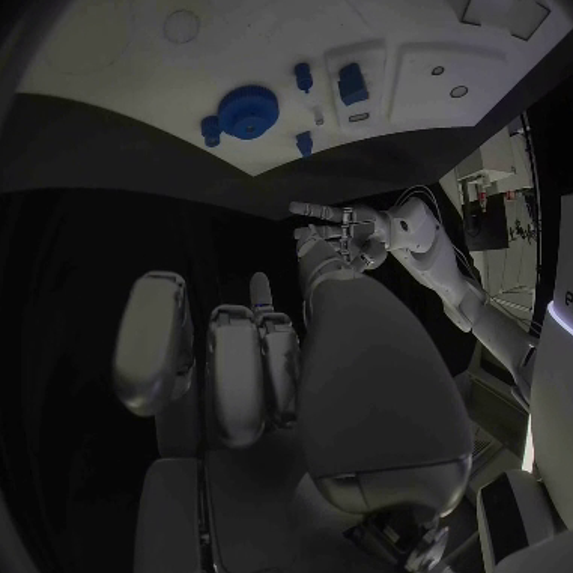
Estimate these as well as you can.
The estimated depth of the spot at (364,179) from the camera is 458 millimeters.
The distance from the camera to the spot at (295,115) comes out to 199 millimeters.
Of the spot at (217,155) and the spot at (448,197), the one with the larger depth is the spot at (448,197).
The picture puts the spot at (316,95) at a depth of 172 millimeters.
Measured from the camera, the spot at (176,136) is 178 millimeters away.
